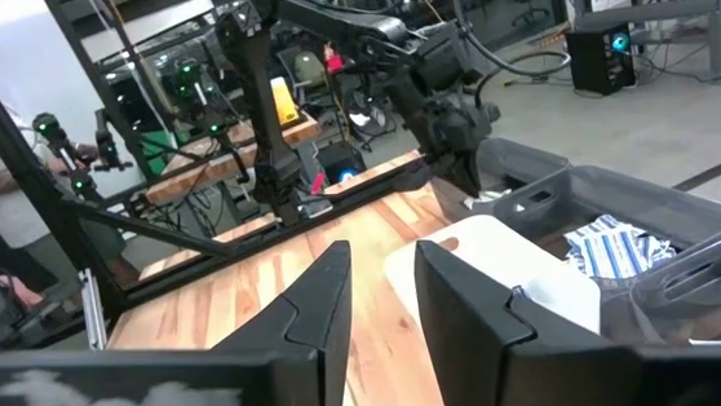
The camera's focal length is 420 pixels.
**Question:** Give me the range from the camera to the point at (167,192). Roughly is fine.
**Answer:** 1.8 m

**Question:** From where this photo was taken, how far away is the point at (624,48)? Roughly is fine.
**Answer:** 3.1 m

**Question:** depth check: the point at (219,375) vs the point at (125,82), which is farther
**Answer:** the point at (125,82)

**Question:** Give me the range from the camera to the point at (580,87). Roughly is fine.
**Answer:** 3.4 m

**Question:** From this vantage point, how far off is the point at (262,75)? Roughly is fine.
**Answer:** 0.7 m

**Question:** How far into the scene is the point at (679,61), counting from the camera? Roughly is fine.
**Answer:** 3.2 m

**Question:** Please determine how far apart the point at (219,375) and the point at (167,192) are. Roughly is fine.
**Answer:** 1.9 m

